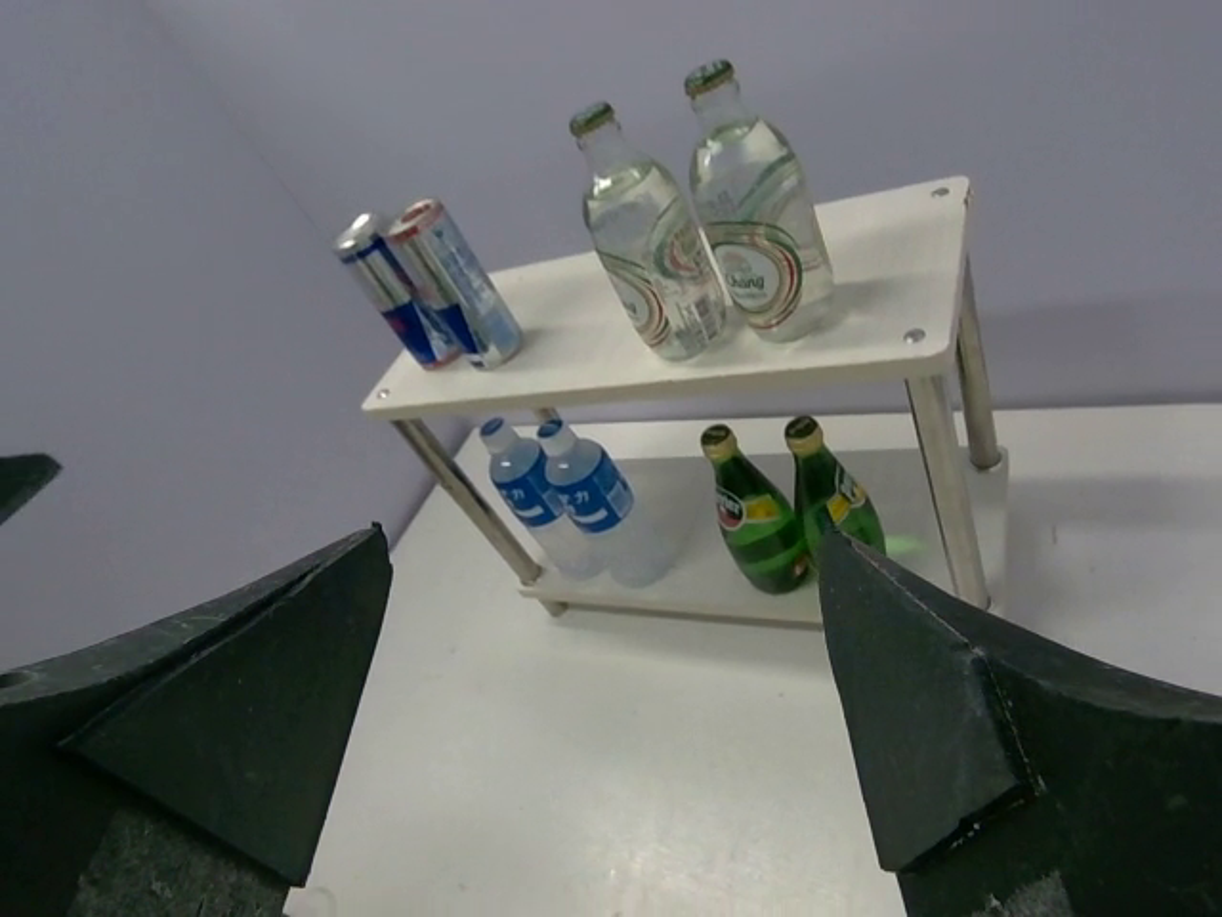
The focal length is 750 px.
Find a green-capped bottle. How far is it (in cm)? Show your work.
Position in the image: (760, 526)
Edges: (719, 526), (779, 492)
Size in pixels = √((779 − 719)² + (526 − 492)²) = 69 px
Physical size ≈ 5.8 cm
Depth = focal length × physical size / size in pixels = 750 × 5.8 / 69 = 63.0 cm
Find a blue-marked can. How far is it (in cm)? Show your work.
Position in the image: (455, 287)
Edges: (405, 210), (501, 362)
Size in pixels = √((501 − 405)² + (362 − 210)²) = 180 px
Physical size ≈ 13.8 cm
Depth = focal length × physical size / size in pixels = 750 × 13.8 / 180 = 57.5 cm
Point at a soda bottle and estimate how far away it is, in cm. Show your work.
Position in the image: (749, 182)
Edges: (708, 65), (798, 337)
Size in pixels = √((798 − 708)² + (337 − 65)²) = 287 px
Physical size ≈ 16.8 cm
Depth = focal length × physical size / size in pixels = 750 × 16.8 / 287 = 43.9 cm
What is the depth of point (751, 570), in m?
0.679
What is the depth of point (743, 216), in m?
0.422
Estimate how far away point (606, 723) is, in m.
0.755
